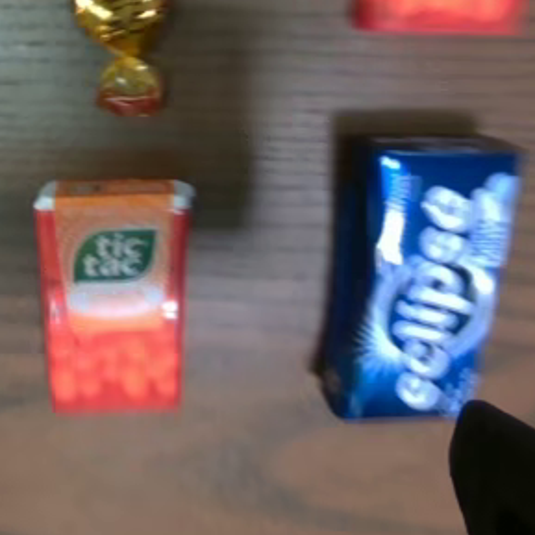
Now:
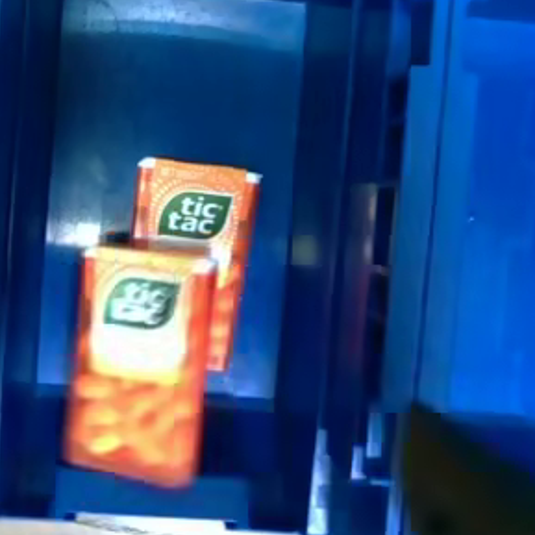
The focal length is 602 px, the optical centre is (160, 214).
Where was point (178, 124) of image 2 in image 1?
out of view
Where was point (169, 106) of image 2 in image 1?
out of view
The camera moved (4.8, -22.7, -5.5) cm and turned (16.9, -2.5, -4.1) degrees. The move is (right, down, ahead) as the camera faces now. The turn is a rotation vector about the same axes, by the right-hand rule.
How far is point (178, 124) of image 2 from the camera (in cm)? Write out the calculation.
Match in image 1: out of view, so can't triangulate
Depth ≈ 19.3 cm
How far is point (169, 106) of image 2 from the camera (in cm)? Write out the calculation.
Match in image 1: out of view, so can't triangulate
Depth ≈ 19.3 cm
